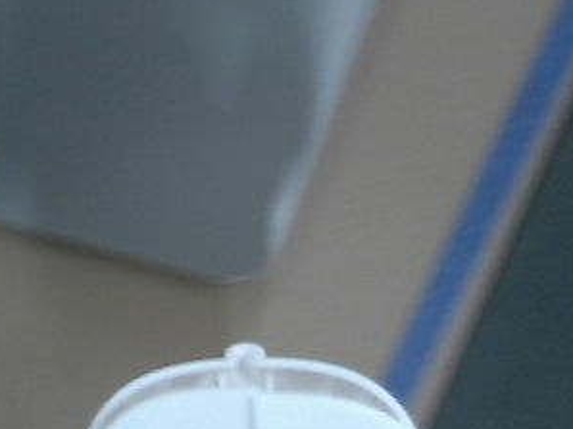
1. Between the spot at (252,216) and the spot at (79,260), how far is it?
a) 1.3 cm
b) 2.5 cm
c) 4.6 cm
c) 4.6 cm
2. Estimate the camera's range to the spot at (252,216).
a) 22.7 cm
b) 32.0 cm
a) 22.7 cm
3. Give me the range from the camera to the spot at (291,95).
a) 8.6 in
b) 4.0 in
a) 8.6 in
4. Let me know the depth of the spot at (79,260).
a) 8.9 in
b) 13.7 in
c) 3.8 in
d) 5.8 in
a) 8.9 in
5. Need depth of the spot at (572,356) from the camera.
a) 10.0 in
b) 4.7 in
a) 10.0 in
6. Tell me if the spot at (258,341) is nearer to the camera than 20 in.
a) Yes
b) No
a) Yes
